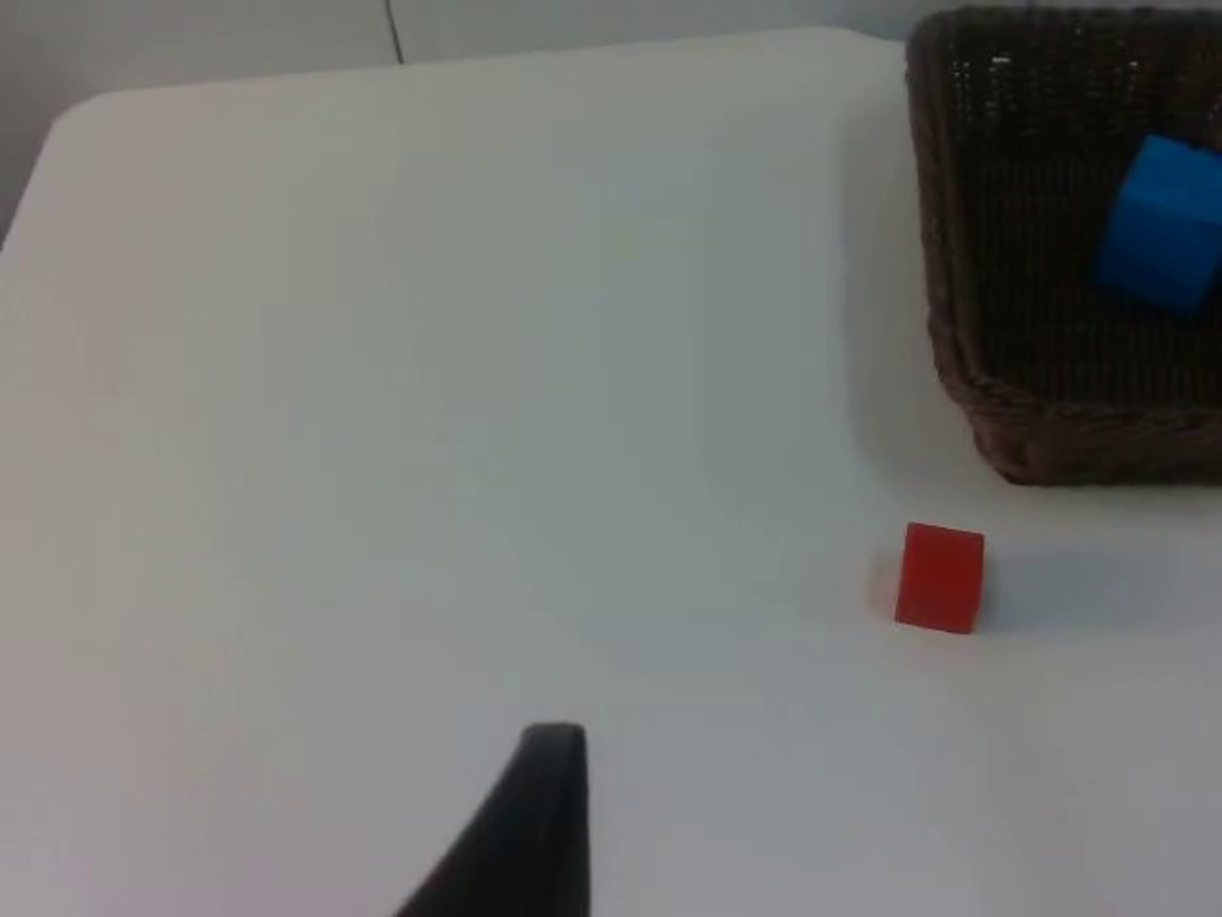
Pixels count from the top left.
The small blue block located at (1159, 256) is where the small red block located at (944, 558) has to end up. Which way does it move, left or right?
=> right
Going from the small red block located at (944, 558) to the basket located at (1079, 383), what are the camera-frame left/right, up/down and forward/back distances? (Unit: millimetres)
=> right: 81 mm / up: 72 mm / forward: 77 mm
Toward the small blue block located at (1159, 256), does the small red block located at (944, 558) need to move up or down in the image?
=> up
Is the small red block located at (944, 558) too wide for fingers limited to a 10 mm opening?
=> yes
